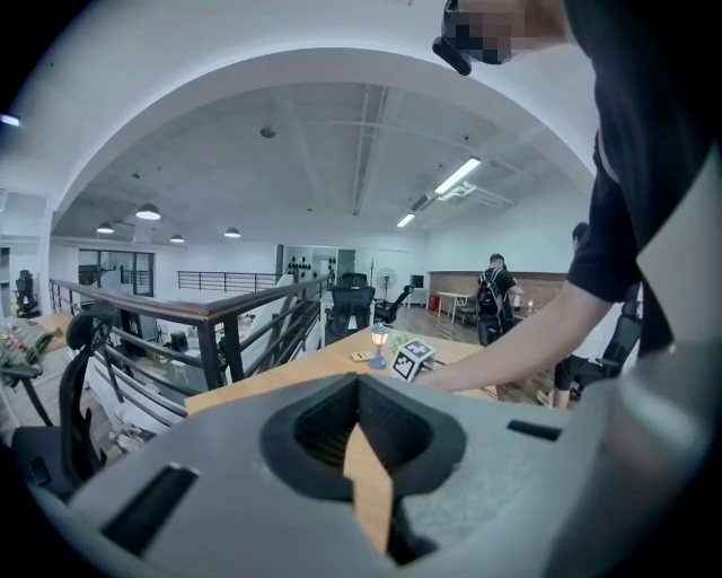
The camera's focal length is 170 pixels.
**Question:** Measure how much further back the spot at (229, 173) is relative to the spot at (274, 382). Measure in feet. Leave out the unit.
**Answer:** 7.8

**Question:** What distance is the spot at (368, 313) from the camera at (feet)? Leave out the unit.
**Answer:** 7.1

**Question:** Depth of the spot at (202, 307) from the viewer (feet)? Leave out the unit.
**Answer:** 1.6

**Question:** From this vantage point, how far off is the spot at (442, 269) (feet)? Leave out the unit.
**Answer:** 16.7

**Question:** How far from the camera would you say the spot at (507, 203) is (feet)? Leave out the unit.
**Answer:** 8.3

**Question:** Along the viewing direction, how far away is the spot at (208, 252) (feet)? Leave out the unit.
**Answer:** 15.3

